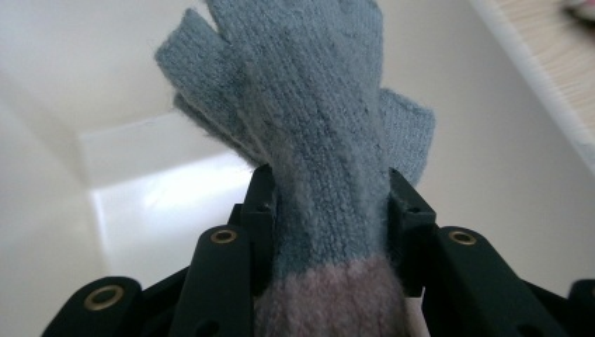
**Question:** I'd like the distance from the camera to point (x=135, y=141).
**Answer:** 238 millimeters.

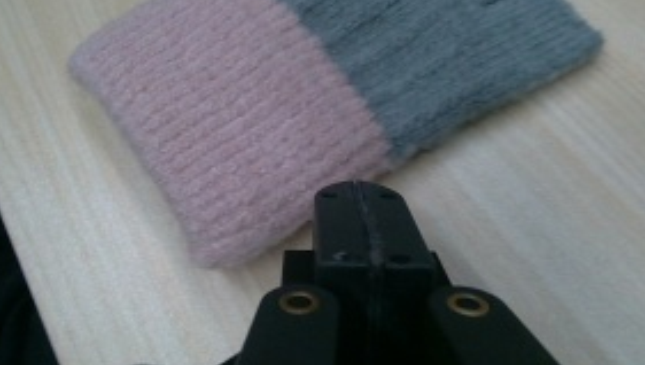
**Question:** I'd like the distance from the camera to point (x=393, y=267).
**Answer:** 74 millimeters.

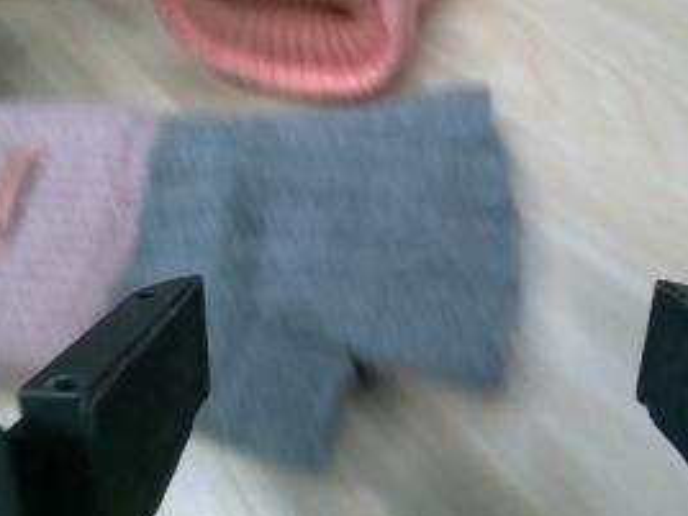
**Question:** I'd like the distance from the camera to point (x=304, y=473).
**Answer:** 138 millimeters.

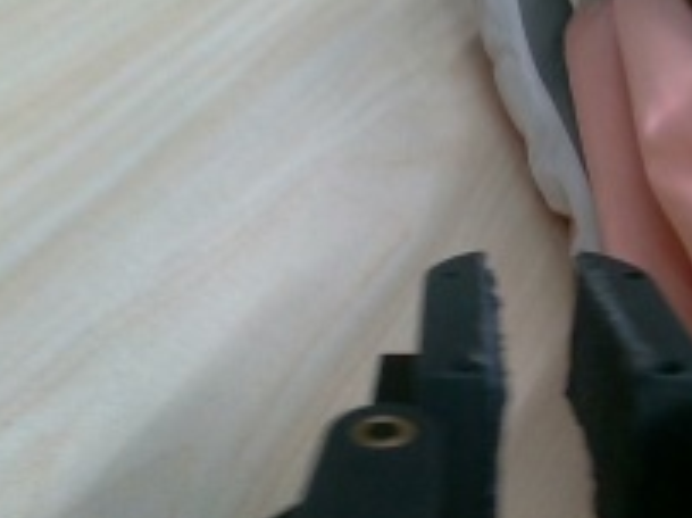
**Question:** I'd like the distance from the camera to point (x=339, y=403).
**Answer:** 164 millimeters.

